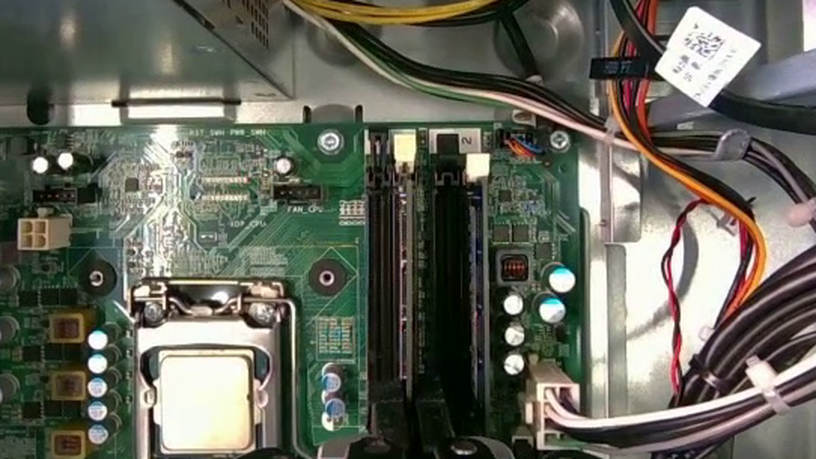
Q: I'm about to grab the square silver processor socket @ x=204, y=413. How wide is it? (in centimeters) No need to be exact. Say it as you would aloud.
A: Three centimetres
